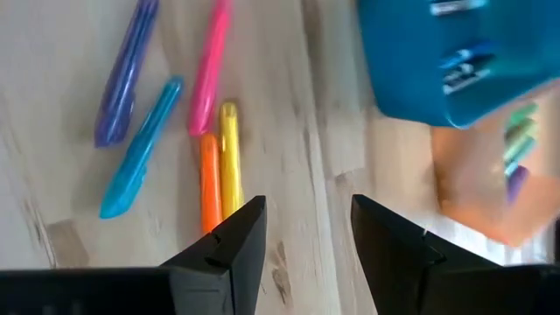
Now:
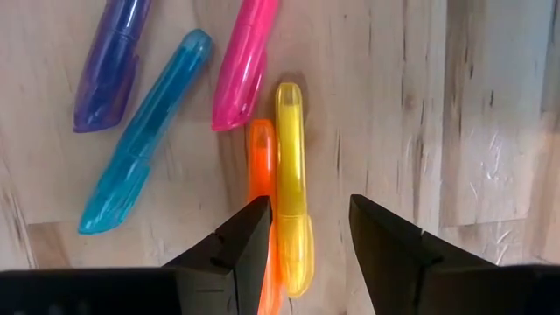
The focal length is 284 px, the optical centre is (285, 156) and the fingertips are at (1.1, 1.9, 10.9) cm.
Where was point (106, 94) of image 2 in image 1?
[117, 120]
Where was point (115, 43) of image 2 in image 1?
[123, 88]
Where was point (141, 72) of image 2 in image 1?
[135, 105]
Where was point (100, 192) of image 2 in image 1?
[115, 186]
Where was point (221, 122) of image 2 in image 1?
[194, 130]
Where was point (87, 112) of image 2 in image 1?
[105, 133]
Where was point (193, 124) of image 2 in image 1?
[172, 135]
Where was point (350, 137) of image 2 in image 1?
[268, 132]
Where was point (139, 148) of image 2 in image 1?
[142, 153]
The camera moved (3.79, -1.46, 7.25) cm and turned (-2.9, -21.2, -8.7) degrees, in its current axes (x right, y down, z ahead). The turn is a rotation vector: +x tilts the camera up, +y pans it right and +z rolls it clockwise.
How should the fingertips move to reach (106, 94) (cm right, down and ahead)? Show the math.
In image 1: (117, 120)
Lens distortion: small
With the camera's turn undone = (117, 120) rotated by (2.9, 21.2, 8.7) degrees = (244, 96)
Disparity in x = 244 − 106 = 138 px
Pixels from centre = 244 − 285 = -41 px
Depth = (focal length × move right − pixels from centre × move ahead) ÷ disparity = (284 × 3.79 − (-41) × 7.25) ÷ 138 = (1076.36 − (-297.25)) ÷ 138 = 1373.61 ÷ 138 = 10.0 cm
Right of the camera = (x − centre x) × depth ÷ focal length = (106 − 285) × 10.0 ÷ 284 = -6.3 cm
Down from the camera = (y − centre y) × depth ÷ focal length = (94 − 156) × 10.0 ÷ 284 = -2.2 cm
Offset = (right, down, depth) − fingertips = (-6.3, -2.2, 10.0) − (1.1, 1.9, 10.9) = (-7.4, -4.1, -0.9) cm
Would closing now pinch that exact spot? no
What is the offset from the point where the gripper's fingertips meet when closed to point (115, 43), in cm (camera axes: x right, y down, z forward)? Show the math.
In image 1: (123, 88)
Lens distortion: small
With the camera's turn undone = (123, 88) rotated by (2.9, 21.2, 8.7) degrees = (252, 68)
Disparity in x = 252 − 115 = 137 px
Pixels from centre = 252 − 285 = -33 px
Depth = (focal length × move right − pixels from centre × move ahead) ÷ disparity = (284 × 3.79 − (-33) × 7.25) ÷ 137 = (1076.36 − (-239.25)) ÷ 137 = 1315.61 ÷ 137 = 9.6 cm
Right of the camera = (x − centre x) × depth ÷ focal length = (115 − 285) × 9.6 ÷ 284 = -5.7 cm
Down from the camera = (y − centre y) × depth ÷ focal length = (43 − 156) × 9.6 ÷ 284 = -3.8 cm
Offset = (right, down, depth) − fingertips = (-5.7, -3.8, 9.6) − (1.1, 1.9, 10.9) = (-6.8, -5.7, -1.3) cm
Would closing now pinch that exact spot? no
